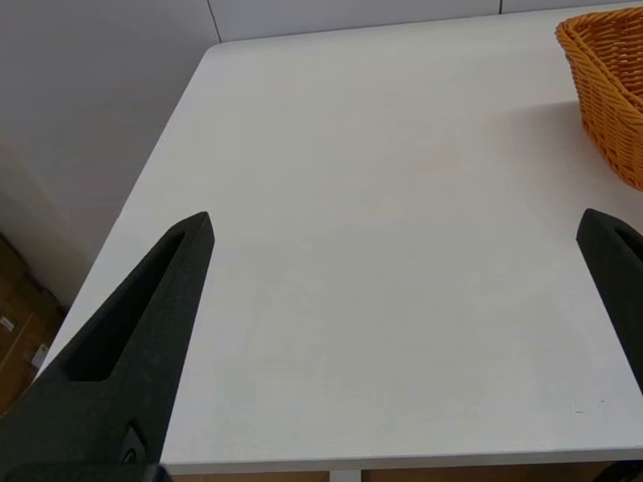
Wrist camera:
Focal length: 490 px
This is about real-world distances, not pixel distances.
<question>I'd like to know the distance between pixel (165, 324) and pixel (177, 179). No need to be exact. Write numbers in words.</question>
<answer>Seventeen inches</answer>
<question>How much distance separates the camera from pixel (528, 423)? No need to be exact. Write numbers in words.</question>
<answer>Eleven inches</answer>
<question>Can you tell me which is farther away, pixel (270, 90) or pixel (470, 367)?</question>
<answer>Pixel (270, 90)</answer>
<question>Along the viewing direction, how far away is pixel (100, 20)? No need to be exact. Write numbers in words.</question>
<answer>Twenty-seven inches</answer>
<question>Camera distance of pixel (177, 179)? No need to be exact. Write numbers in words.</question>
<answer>Nineteen inches</answer>
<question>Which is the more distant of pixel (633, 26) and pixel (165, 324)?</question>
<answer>Pixel (633, 26)</answer>
